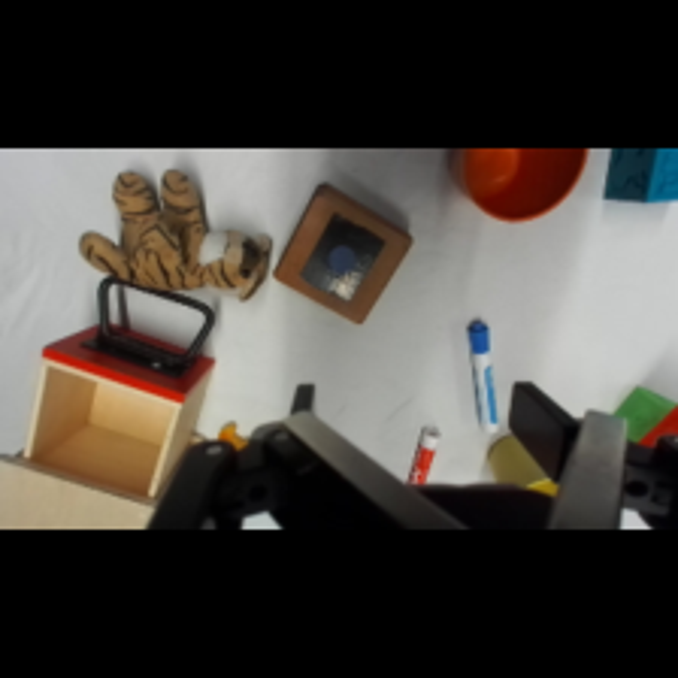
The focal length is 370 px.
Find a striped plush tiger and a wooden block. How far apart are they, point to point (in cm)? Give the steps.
Striped plush tiger: pixel (164, 249), depth ≈ 28.3 cm
Wooden block: pixel (334, 210), depth ≈ 29.2 cm
Gap in the image plane ≈ 13.5 cm
Depth gap = 29.2 − 28.3 = 0.9 cm
Total distance = √(gap in the image plane² + depth gap²) = √(13.5² + 0.9²) = 13.5 cm
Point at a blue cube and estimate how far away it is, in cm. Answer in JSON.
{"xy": [640, 174], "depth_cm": 27.6}
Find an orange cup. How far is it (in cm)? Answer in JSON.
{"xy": [510, 186], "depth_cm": 30.4}
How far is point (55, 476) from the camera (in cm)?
32.1
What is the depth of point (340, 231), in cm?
29.9
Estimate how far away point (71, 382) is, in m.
0.34
